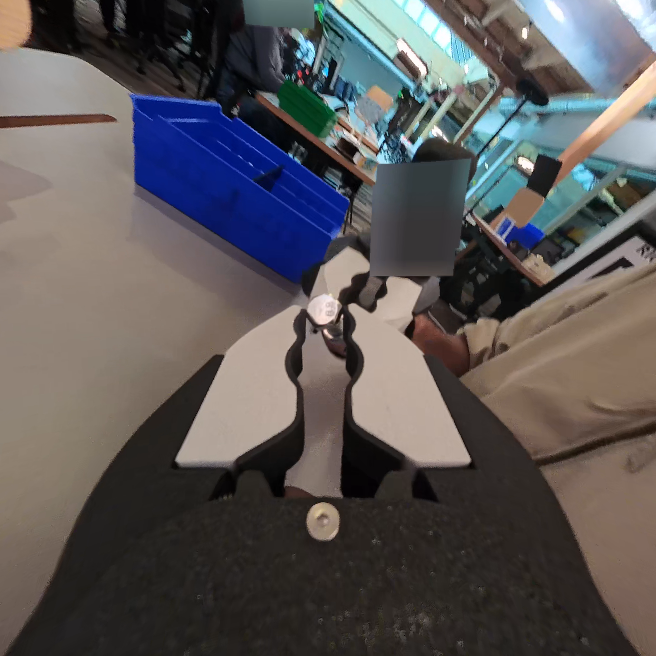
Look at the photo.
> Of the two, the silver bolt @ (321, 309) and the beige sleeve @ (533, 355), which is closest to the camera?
the silver bolt
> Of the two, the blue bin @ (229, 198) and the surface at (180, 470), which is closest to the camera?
the surface at (180, 470)
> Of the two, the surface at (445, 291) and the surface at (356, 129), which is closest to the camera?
the surface at (356, 129)
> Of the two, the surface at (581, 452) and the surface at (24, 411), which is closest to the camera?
the surface at (24, 411)
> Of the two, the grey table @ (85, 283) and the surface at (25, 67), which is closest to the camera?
the grey table @ (85, 283)
